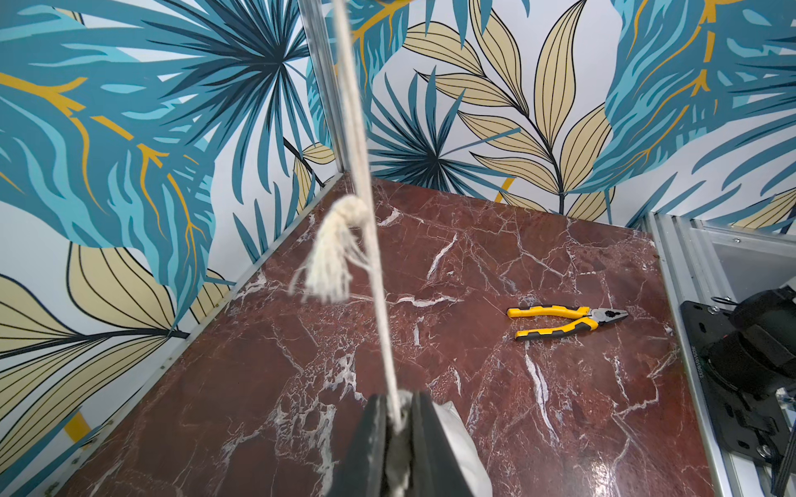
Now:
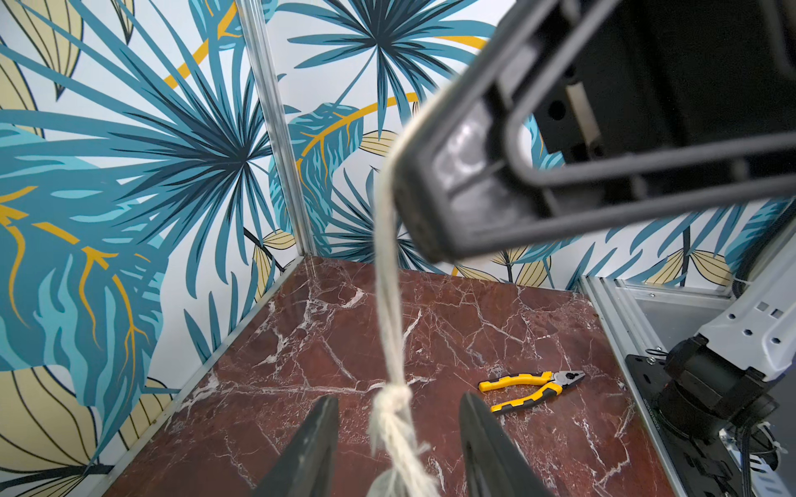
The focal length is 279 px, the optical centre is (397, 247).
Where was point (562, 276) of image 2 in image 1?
[625, 211]
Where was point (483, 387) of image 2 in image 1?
[511, 313]
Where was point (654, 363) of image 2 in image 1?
[716, 312]
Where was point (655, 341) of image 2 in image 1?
[724, 289]
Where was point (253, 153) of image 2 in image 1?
[289, 53]
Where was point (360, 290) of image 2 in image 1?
[396, 209]
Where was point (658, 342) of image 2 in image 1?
[728, 291]
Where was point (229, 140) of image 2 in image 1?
[264, 37]
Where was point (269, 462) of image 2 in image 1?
[308, 349]
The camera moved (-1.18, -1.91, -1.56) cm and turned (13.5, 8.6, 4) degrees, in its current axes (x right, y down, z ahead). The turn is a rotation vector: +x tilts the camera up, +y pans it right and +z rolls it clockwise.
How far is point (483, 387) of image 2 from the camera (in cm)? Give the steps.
Same point in image 1: (511, 313)
Lens distortion: small, but non-square pixels can throw off triangulation
Estimated depth: about 45.3 cm
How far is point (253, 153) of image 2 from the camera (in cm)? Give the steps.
Same point in image 1: (289, 53)
Lens distortion: small, but non-square pixels can throw off triangulation
Estimated depth: about 61.5 cm
